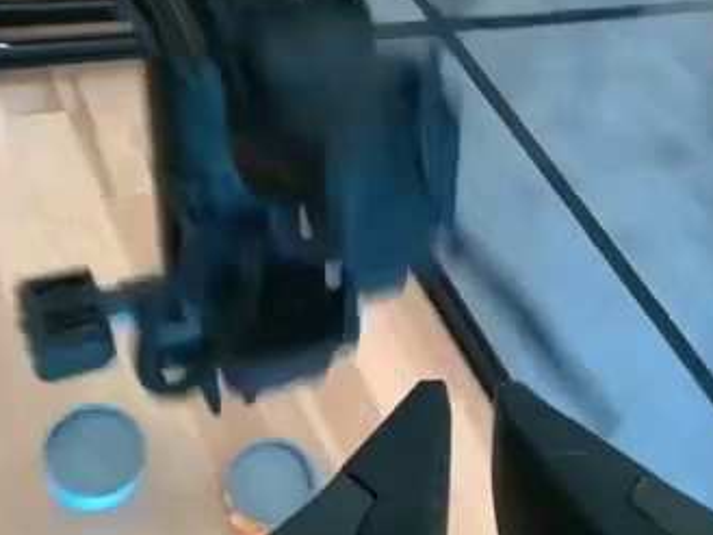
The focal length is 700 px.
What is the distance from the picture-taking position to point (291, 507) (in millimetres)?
512

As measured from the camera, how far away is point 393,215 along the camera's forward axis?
246 mm

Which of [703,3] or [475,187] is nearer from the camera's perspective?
[475,187]

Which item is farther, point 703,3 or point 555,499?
point 703,3

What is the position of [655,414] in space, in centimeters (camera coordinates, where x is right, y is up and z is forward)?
(76.8, -37.7, 174.4)

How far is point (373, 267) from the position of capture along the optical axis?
0.25m

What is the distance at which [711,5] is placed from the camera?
337.1 cm

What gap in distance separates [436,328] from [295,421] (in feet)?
0.55

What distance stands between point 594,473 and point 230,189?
23.0 centimetres

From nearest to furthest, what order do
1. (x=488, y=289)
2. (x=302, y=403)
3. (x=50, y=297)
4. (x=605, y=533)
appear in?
(x=605, y=533)
(x=50, y=297)
(x=302, y=403)
(x=488, y=289)

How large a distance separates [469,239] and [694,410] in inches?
29.61

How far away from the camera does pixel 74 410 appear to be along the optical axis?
481mm

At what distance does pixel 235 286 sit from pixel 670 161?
2493 millimetres

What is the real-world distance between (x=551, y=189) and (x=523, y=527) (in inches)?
86.53

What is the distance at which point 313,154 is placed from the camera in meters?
0.23

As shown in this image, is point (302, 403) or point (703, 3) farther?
point (703, 3)

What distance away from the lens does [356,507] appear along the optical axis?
0.221 ft

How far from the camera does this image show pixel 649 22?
305.3cm

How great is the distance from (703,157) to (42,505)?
2.61 meters

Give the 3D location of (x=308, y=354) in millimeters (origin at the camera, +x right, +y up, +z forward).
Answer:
(-19, -36, 293)

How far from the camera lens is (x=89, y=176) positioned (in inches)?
24.93

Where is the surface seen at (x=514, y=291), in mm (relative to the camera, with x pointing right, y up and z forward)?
(424, -64, 1863)

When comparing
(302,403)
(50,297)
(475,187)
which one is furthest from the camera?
(475,187)
